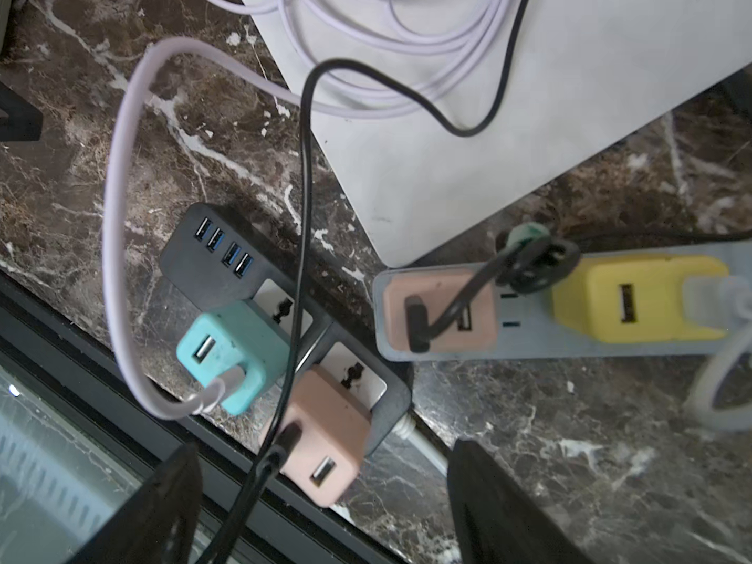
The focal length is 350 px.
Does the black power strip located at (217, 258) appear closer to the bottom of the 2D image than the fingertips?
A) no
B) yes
A
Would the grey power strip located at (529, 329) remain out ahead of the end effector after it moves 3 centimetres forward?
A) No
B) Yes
B
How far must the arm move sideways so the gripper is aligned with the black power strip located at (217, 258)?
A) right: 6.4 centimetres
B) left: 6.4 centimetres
B
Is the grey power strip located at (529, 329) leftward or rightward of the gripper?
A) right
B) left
A
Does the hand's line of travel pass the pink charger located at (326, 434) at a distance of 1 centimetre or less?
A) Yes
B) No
B
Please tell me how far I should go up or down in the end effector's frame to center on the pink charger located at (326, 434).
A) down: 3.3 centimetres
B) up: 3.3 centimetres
A
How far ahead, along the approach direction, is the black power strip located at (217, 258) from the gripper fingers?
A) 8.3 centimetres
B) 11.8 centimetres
B
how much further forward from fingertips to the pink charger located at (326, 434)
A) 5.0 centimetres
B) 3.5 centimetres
B
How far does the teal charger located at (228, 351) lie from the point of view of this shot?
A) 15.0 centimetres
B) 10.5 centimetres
A
